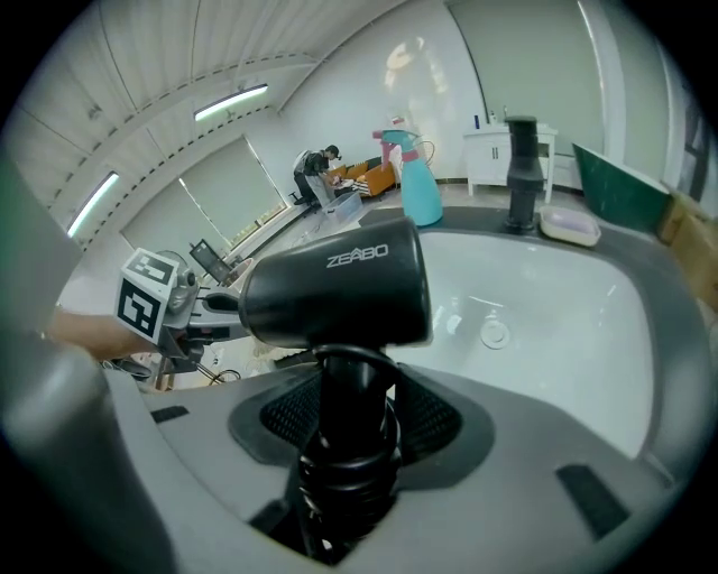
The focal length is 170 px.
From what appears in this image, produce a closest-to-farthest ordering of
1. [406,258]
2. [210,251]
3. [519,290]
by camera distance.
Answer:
[406,258] → [519,290] → [210,251]

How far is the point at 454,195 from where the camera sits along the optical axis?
6.311ft

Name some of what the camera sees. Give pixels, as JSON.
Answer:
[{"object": "black hair dryer", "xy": [336, 297]}]

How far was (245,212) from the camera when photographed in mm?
3352

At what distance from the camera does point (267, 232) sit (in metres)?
3.738

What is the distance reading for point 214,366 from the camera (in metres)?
1.468

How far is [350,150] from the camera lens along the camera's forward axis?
2.835 meters

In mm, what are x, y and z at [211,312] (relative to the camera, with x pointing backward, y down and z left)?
(-172, 37, 190)

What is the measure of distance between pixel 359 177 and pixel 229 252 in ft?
10.911

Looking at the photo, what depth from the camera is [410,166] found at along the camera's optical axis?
0.271 metres

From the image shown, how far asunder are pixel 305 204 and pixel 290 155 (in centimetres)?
134.1

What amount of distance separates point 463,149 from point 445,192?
66.0 cm

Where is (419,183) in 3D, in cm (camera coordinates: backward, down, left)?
(-28.1, -18.7, -10.7)

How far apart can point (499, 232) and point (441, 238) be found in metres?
0.106

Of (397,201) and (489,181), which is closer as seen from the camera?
(489,181)

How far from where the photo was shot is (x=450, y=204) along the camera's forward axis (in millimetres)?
1803

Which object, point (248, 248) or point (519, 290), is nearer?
point (519, 290)

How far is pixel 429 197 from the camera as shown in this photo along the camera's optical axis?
29.2 cm
